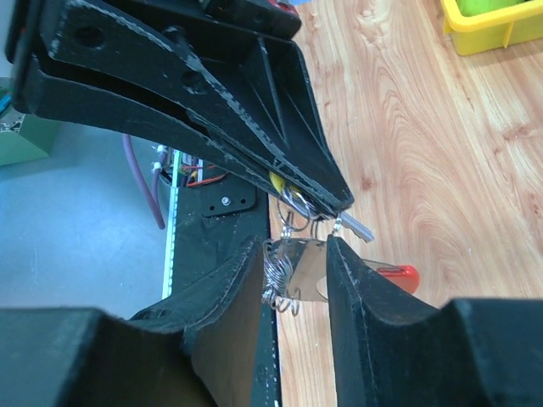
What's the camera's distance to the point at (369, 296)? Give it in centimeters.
8.3 centimeters
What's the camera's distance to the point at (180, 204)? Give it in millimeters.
469 millimeters
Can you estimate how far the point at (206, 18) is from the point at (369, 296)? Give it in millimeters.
111 millimeters
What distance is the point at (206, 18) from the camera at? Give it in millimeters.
132 millimeters
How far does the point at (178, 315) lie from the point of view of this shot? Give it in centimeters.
7.2 centimeters
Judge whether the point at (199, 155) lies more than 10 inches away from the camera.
Nope
